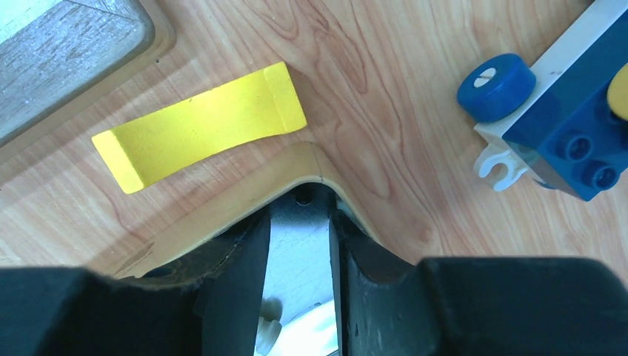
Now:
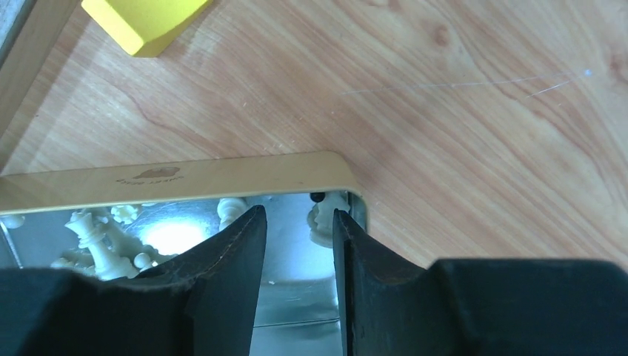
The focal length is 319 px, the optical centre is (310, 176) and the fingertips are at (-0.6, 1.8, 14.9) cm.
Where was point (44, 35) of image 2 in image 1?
[42, 126]
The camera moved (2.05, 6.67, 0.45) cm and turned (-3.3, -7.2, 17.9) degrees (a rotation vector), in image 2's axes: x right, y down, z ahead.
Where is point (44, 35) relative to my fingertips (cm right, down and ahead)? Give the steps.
Same point in image 1: (42, 126)
Lens distortion: small
With the camera's turn undone = (42, 126) rotated by (3.3, 7.2, -17.9) degrees = (98, 185)
Shift in y = 185 - 35 = 150 px
Pixels from centre = 185 - 176 = 9 px
Depth = (focal length * move down - pixels from centre * move ahead) / shift = (319 * 6.67 - 9 * 0.45) / 150 = (2127.73 - 4.05) / 150 = 2123.68 / 150 = 14.2 cm
Right of the camera ≈ -12.0 cm
Down from the camera ≈ -6.3 cm
Offset = (right, down, depth) - fingertips = (-12.0, -6.3, 14.2) - (-0.6, 1.8, 14.9) = (-11.4, -8.1, -0.7) cm
Between the fingers? no
